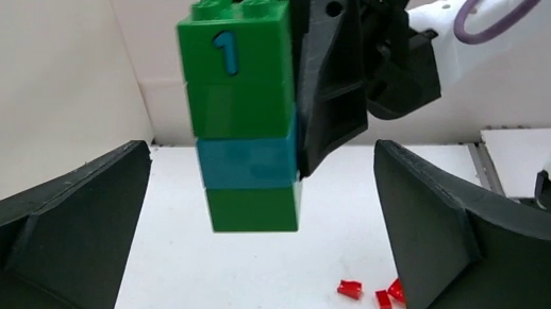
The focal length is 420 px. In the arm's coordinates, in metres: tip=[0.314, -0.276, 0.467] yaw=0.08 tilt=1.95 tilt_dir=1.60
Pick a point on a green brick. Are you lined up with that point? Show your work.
Green brick: pixel (269, 209)
Where the gripper would land if it went straight down: (258, 148)
Gap right in the image ≈ 0.002 m
Gap up in the image ≈ -0.011 m
Image right, in the arm's axes = (cos(yaw), sin(yaw)) = (cos(0.08), sin(0.08)) = (0.997, 0.080)
Image up, in the arm's axes = (-sin(yaw), cos(yaw)) = (-0.080, 0.997)
Move = gap right · image right + gap up · image up = 0.002 · (0.997, 0.080) + (-0.011) · (-0.080, 0.997) = (0.003, -0.011) m
New position = tip + move = (0.314, -0.276) + (0.003, -0.011) = (0.317, -0.287) m
Distance to move = √(0.003² + (-0.011)²) = 0.011 m
Lined up (within 0.02 m)? 0.011 < 0.02, so yes
